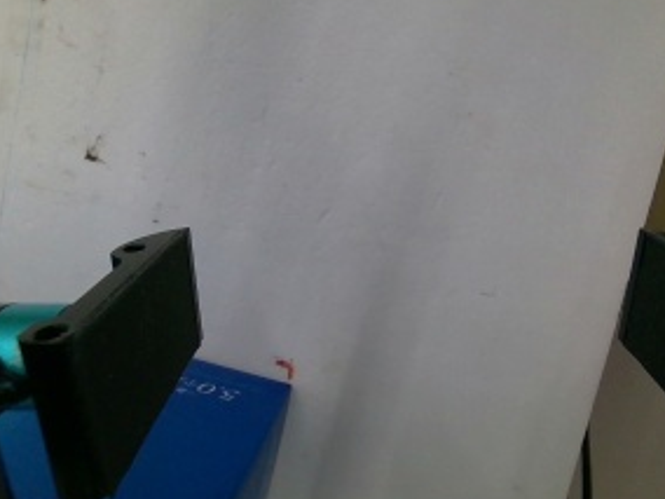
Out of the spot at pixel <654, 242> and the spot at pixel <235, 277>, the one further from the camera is the spot at pixel <235, 277>.
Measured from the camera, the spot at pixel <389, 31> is 222 millimeters away.
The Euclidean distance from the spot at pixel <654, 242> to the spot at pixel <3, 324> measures 112 millimeters.
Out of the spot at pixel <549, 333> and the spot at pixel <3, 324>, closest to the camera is the spot at pixel <3, 324>.
